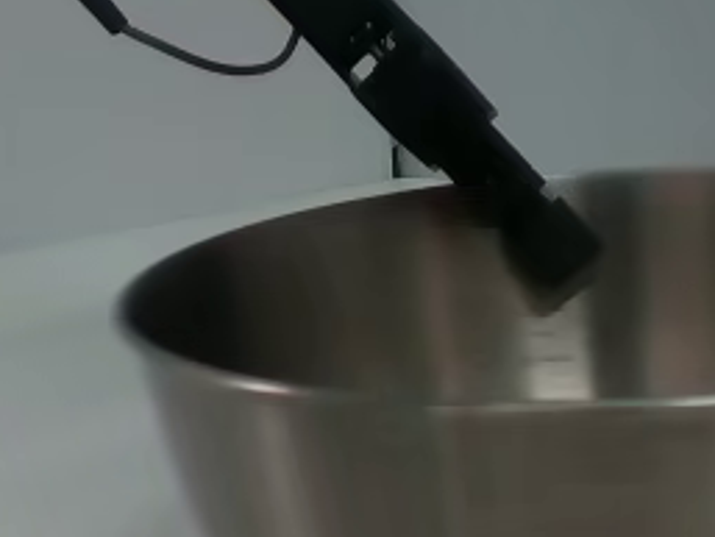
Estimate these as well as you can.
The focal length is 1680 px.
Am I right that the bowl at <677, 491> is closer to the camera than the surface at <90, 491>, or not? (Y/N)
Y.
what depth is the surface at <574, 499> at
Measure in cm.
28.8 centimeters.
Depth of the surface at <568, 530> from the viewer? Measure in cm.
29.1 centimeters.
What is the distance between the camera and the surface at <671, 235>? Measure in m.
0.467 meters.
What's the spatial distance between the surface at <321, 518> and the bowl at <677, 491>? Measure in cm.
6.7 centimeters.
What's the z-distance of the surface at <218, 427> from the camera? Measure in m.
0.324 meters.
